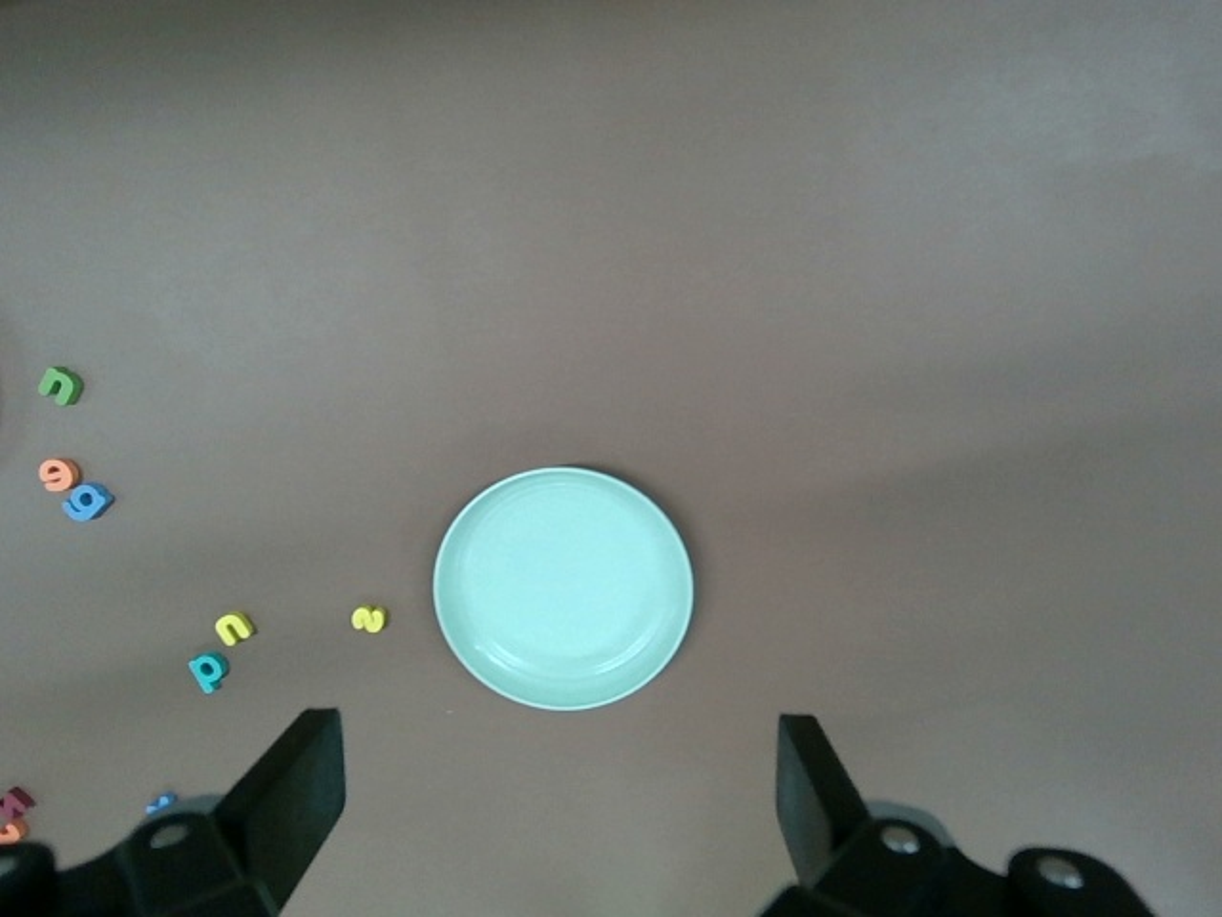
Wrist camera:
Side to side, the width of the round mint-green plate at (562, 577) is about 19.8 cm.
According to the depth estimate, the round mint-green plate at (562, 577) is 58.3 cm from the camera.
